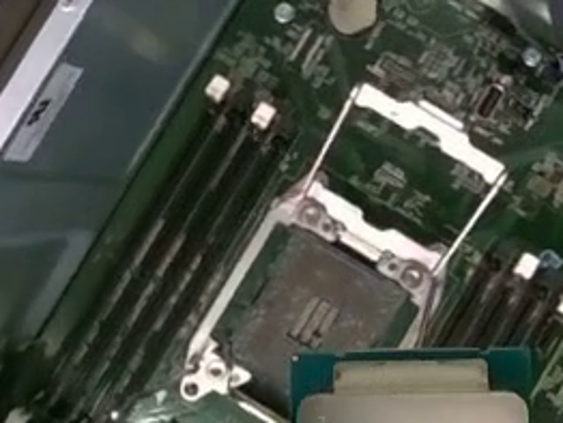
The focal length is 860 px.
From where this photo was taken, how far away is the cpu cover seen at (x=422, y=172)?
By my estimate, the cpu cover seen at (x=422, y=172) is 33.5 centimetres from the camera.
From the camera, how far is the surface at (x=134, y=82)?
From where the picture was taken, the surface at (x=134, y=82) is about 28.8 centimetres away.
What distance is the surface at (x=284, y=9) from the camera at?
From the viewpoint of this photo, the surface at (x=284, y=9) is 33.8 centimetres away.
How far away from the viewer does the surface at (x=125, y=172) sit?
Seen from the camera, the surface at (x=125, y=172) lies at a depth of 33.8 centimetres.
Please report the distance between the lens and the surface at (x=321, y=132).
The z-distance from the camera to the surface at (x=321, y=132) is 33.9 centimetres.
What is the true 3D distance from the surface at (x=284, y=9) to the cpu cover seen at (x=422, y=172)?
The actual distance between the surface at (x=284, y=9) and the cpu cover seen at (x=422, y=172) is close to 8.5 centimetres.
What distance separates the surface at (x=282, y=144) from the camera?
The surface at (x=282, y=144) has a depth from the camera of 33.6 centimetres.
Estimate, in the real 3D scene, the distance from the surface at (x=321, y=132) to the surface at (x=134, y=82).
A string stretched from the surface at (x=321, y=132) to the surface at (x=134, y=82) would measure 8.3 centimetres.
